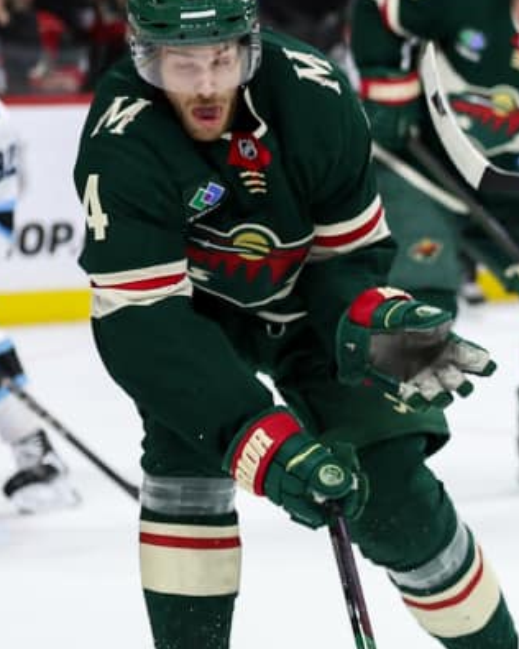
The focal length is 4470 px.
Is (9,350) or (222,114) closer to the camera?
(222,114)

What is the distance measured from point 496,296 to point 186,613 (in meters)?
10.3

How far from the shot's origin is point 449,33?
957cm

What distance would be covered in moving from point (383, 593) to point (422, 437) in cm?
223

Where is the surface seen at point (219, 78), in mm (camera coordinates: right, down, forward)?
(-44, -270, 4911)

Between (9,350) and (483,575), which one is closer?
(483,575)

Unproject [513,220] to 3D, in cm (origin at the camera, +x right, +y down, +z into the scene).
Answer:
(54, -22, 958)

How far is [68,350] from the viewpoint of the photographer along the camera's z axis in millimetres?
13615

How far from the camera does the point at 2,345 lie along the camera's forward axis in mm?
9200

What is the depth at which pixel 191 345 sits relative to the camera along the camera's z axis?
4896 millimetres

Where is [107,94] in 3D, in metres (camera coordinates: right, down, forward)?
(-0.17, -0.26, 5.11)

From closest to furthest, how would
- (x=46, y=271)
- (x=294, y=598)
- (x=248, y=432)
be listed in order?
(x=248, y=432)
(x=294, y=598)
(x=46, y=271)

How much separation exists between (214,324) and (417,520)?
46 cm

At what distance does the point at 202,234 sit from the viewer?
5.18 meters

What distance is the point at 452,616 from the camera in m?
5.53

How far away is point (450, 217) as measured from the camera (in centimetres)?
947

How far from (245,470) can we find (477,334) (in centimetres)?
902

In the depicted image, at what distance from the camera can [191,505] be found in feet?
17.3

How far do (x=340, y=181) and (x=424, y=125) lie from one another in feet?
14.7

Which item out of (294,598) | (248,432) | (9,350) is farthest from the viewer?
(9,350)

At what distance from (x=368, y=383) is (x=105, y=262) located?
0.47 metres

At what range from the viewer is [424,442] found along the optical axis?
17.9ft
